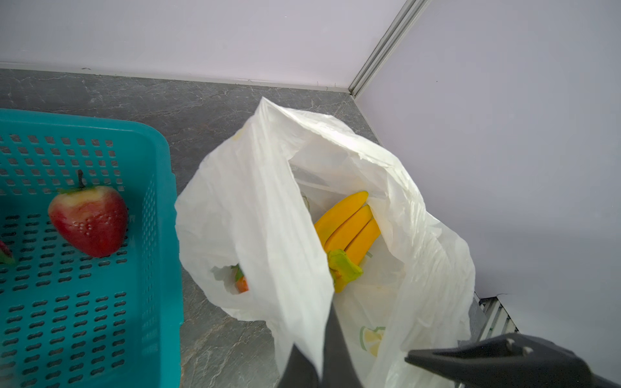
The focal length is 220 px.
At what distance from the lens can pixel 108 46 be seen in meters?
0.357

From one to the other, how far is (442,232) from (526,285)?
0.532 meters

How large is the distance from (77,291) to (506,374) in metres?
0.378

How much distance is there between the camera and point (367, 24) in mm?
582

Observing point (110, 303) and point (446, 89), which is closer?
point (110, 303)

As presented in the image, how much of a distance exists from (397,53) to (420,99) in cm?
15.0

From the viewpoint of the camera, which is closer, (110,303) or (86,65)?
(110,303)

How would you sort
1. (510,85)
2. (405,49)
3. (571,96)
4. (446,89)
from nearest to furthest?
1. (571,96)
2. (510,85)
3. (446,89)
4. (405,49)

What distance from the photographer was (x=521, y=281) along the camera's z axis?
0.543 m

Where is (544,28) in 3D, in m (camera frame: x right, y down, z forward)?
(0.458, -0.303, 0.434)

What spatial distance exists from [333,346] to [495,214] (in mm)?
666

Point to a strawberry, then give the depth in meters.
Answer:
(89,218), 0.232 meters

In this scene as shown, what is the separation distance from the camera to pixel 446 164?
24.11 inches

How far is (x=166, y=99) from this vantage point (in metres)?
0.394

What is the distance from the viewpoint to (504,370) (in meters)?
0.120

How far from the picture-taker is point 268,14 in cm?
44.0

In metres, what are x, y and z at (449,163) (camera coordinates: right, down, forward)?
(0.376, -0.072, 0.607)

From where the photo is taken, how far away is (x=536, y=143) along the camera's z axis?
474 millimetres
